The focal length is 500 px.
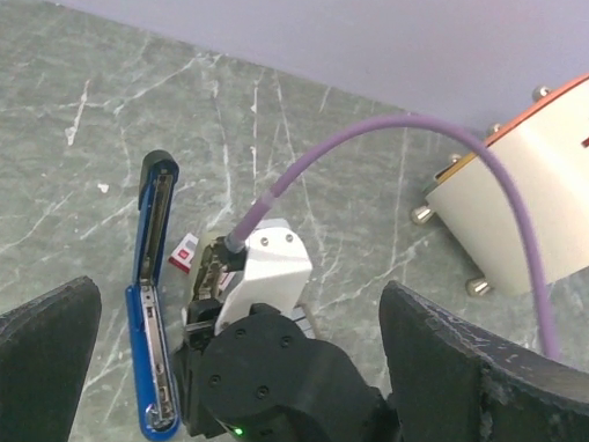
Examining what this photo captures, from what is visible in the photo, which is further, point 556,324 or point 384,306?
point 556,324

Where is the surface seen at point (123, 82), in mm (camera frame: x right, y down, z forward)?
(-220, -177, 629)

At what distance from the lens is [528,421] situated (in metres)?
0.07

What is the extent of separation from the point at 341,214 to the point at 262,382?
46.8 centimetres

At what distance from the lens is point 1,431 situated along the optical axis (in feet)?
0.29

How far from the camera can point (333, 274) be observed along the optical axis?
2.047 ft

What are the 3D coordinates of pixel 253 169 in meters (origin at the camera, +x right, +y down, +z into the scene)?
(-0.054, -0.067, 0.650)

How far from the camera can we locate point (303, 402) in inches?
8.34

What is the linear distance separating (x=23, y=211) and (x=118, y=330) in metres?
0.16

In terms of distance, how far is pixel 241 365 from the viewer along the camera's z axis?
0.23 meters

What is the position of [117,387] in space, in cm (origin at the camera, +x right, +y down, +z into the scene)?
(-16.6, 15.6, 45.3)

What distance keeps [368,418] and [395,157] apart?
0.59 meters

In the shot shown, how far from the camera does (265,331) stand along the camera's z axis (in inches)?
9.58

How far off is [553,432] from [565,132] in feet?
1.85

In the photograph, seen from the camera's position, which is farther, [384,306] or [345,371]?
[345,371]

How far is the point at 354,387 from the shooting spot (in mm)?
227

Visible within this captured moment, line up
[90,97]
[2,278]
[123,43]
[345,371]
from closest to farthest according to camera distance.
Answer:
[345,371] < [2,278] < [90,97] < [123,43]

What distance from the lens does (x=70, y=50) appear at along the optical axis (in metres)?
0.62

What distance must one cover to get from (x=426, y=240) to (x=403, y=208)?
5.5cm

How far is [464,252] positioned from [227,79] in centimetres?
42.3

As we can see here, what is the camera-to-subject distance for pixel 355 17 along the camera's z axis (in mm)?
699

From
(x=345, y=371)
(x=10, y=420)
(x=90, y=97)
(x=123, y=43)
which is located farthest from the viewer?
(x=123, y=43)

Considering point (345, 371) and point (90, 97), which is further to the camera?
point (90, 97)
